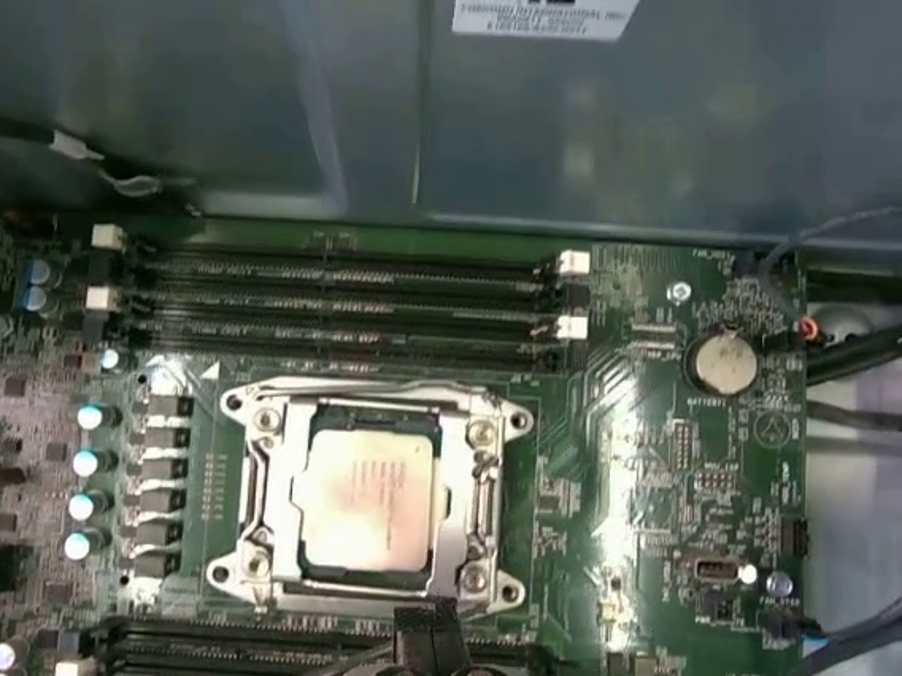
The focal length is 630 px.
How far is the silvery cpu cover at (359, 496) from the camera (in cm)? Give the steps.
Actual span ≈ 8.2 cm
Edge pixels: (242, 492), (499, 502)
Apparent span = √((499 − 242)² + (502 − 492)²) = 257 px
Depth = focal length × actual span / apparent span = 630 × 8.2 / 257 = 20.1 cm
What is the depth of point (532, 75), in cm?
12.4
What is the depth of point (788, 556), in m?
0.204
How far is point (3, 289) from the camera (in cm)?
21.3
